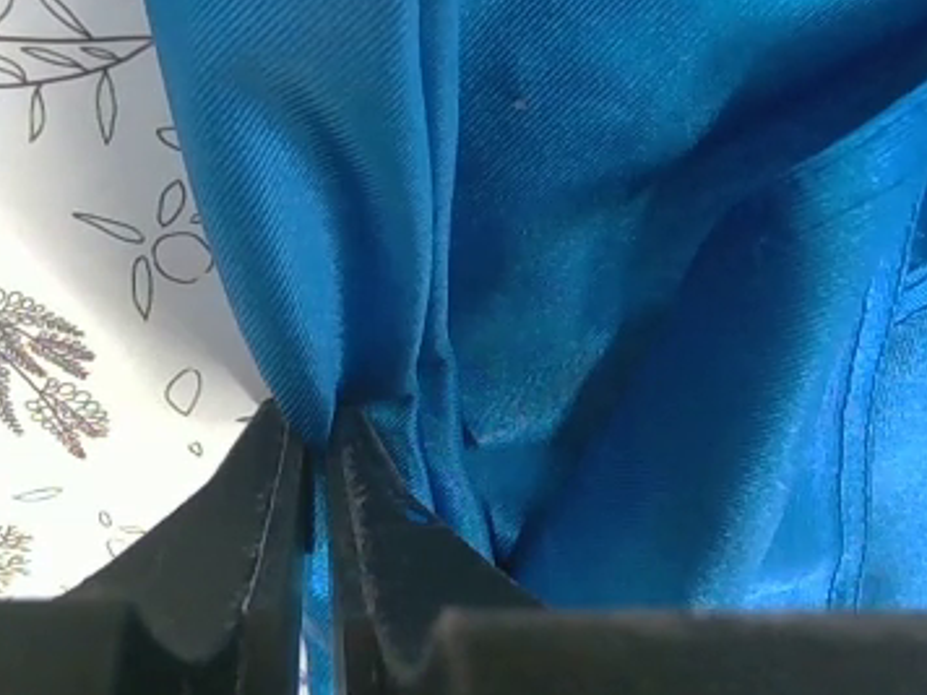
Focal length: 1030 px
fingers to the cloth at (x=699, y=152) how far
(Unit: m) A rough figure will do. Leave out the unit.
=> 0.06
